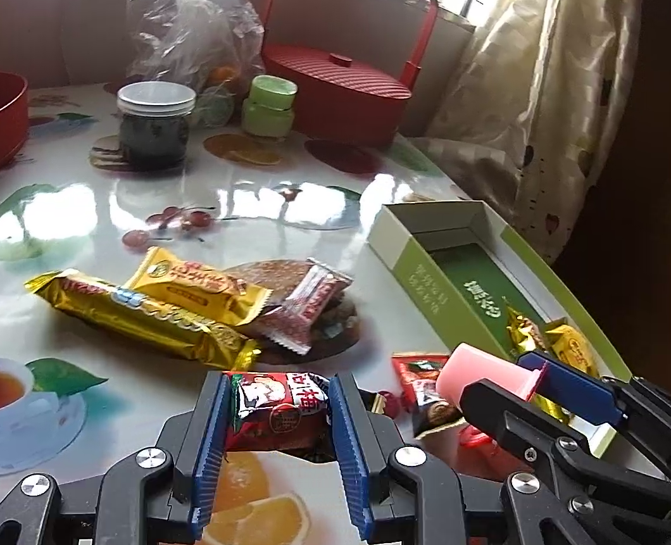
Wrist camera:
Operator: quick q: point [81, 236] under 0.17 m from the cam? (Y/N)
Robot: N
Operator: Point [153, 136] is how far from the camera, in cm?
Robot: Somewhere near 29.4 cm.
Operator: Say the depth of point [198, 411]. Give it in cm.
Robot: It's roughly 9.1 cm from the lens.
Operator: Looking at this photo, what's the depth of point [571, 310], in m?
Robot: I'd say 0.312 m.
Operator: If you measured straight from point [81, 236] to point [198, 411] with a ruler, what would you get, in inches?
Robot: The distance is about 7.9 in.
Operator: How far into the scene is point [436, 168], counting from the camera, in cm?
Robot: Point [436, 168] sits about 50.9 cm away.
